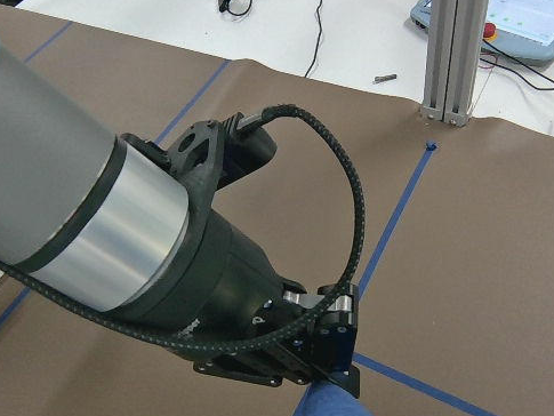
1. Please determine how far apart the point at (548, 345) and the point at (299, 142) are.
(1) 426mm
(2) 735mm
(1)
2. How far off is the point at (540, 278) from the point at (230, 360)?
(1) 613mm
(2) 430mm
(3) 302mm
(2)
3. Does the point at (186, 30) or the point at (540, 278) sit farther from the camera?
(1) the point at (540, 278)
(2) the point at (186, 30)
(2)
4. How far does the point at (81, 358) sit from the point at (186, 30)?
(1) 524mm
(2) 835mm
(2)
